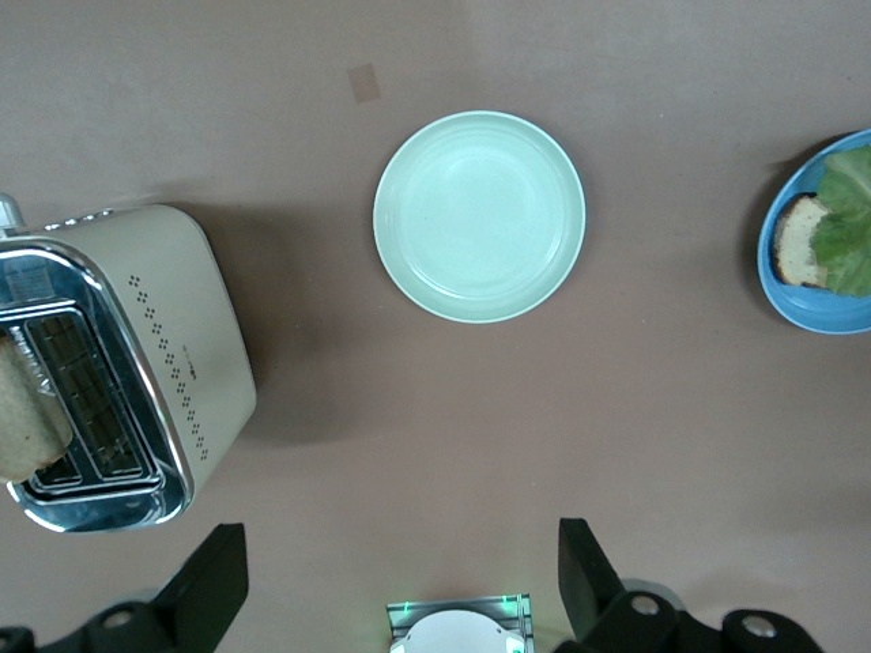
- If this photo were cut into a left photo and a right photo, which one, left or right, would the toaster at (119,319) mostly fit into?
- Left.
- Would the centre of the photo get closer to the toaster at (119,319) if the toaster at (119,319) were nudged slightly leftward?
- No.
